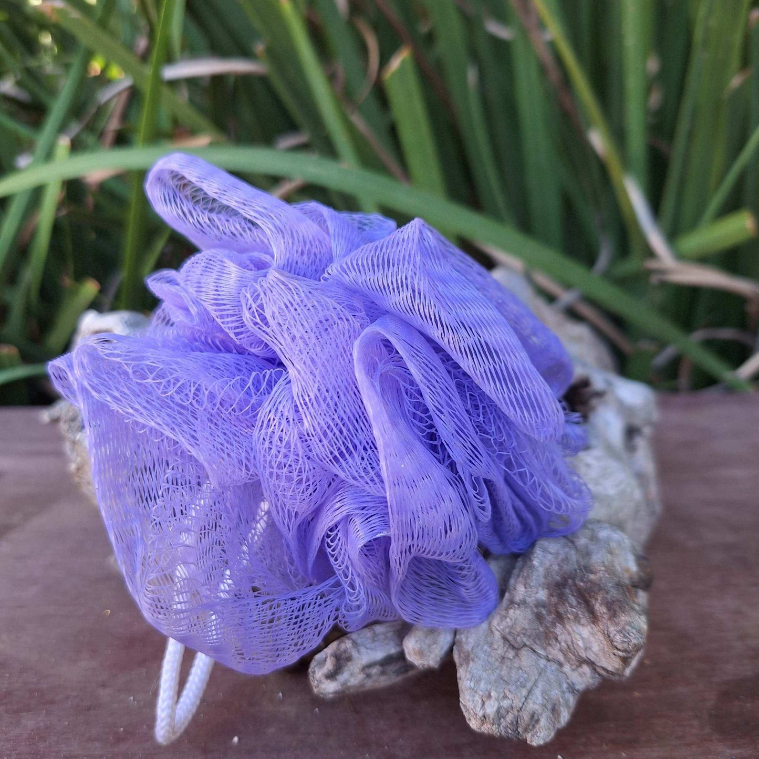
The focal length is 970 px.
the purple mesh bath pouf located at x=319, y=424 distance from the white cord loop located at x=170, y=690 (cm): 7.0
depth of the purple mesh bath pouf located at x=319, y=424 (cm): 20.4
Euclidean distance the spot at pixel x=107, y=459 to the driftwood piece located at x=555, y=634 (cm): 10.4
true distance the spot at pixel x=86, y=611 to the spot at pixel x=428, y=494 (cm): 11.0
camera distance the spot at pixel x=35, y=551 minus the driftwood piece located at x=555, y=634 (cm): 6.9
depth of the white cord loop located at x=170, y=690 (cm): 21.6
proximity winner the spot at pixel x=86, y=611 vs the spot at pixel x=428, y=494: spot at pixel x=428, y=494
